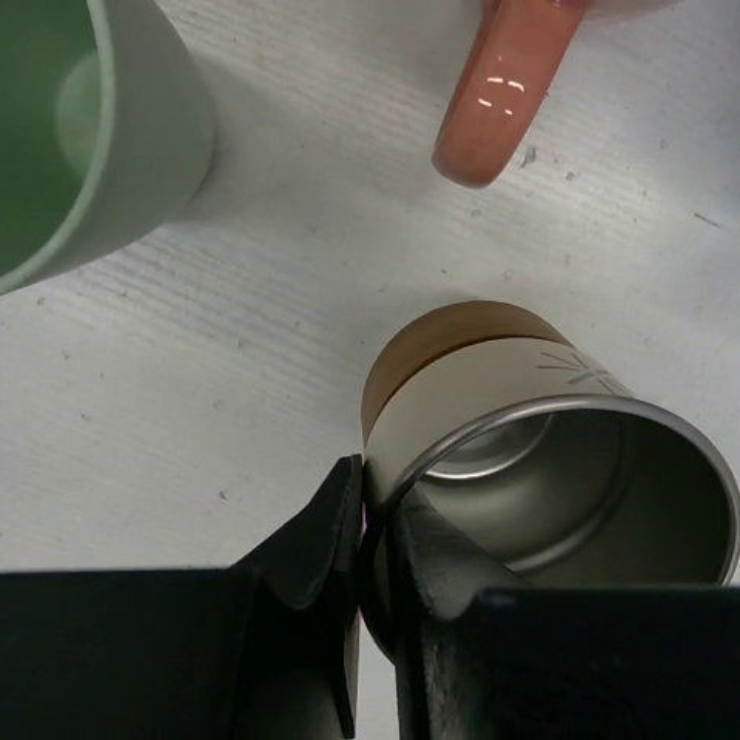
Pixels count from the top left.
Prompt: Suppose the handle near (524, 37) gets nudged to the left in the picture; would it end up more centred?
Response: Yes.

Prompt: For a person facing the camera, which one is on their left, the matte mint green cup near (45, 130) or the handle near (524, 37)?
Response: The handle.

